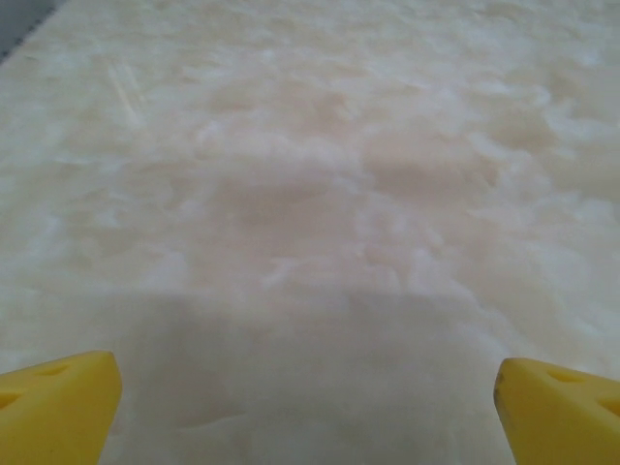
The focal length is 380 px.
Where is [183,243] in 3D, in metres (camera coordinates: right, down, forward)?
(-0.056, 0.004, 0.177)

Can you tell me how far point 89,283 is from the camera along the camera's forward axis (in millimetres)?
166

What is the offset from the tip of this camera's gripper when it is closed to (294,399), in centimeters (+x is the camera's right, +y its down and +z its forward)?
(-0.4, 2.5, 4.3)

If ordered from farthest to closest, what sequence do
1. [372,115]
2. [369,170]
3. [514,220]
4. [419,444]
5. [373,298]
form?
1. [372,115]
2. [369,170]
3. [514,220]
4. [373,298]
5. [419,444]

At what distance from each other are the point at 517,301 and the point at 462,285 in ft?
0.07

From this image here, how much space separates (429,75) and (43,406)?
259 mm

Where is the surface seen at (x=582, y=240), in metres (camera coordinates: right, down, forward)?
(0.126, 0.002, 0.171)

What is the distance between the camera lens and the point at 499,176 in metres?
0.19

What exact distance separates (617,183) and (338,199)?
0.14m

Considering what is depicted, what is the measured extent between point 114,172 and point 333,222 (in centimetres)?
12.2

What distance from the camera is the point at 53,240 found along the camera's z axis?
18.0cm

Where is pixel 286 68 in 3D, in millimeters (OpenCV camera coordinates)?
(-12, -113, 257)

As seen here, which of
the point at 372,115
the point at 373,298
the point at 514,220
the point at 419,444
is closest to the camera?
the point at 419,444

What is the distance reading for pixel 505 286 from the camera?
0.16 metres

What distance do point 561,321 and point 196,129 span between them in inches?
8.07

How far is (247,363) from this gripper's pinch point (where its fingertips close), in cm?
5.7

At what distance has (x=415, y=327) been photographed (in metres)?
0.15

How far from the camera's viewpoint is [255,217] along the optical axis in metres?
0.18

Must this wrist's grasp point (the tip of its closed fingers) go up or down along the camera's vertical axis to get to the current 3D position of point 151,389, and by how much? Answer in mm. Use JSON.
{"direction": "down", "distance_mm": 23}

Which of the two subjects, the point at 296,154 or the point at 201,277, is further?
the point at 296,154

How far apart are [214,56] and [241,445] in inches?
9.67

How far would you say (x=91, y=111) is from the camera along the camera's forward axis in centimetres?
23.6

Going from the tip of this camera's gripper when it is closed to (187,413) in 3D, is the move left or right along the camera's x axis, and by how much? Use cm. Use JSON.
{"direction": "left", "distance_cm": 4.2}

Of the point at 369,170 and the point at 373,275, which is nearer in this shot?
the point at 373,275

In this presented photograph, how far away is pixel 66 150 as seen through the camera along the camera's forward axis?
0.710ft

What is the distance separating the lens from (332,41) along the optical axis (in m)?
0.28

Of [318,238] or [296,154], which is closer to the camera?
[318,238]
